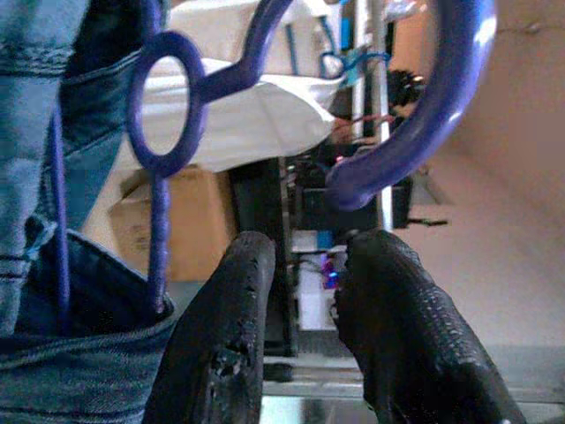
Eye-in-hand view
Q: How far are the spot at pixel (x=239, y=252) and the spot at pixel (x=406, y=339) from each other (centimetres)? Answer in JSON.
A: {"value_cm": 4.1}
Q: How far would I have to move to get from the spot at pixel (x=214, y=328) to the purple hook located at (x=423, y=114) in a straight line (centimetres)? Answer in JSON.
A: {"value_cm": 6.0}
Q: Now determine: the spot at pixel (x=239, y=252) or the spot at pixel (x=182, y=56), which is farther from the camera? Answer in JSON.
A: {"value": "spot at pixel (x=182, y=56)"}
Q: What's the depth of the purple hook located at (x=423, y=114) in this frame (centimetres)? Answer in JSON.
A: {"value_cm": 7.5}
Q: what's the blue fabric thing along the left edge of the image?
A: It looks like a piece of denim, probably jeans.
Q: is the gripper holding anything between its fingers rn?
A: no, looks empty
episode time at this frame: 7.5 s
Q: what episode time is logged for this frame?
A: The logged episode time is 7.5 s.
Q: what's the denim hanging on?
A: a purple hanger
